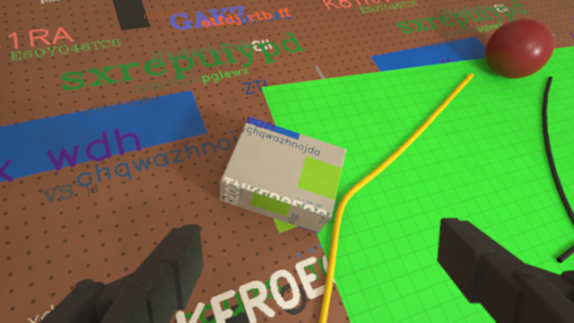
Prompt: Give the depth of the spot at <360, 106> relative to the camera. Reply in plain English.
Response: 337 mm from the camera.

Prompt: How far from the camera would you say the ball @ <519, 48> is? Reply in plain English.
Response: The ball @ <519, 48> sits about 353 mm away.

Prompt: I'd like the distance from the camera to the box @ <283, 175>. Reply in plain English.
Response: The depth is 243 mm.

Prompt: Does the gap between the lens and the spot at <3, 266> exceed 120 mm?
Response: Yes

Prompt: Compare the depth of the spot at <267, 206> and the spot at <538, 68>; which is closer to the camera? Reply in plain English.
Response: The nearer one is the spot at <267, 206>.

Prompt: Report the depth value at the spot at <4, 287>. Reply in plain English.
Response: That's 209 mm.

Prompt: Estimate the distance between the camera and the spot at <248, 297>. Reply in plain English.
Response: I'd estimate 231 mm.

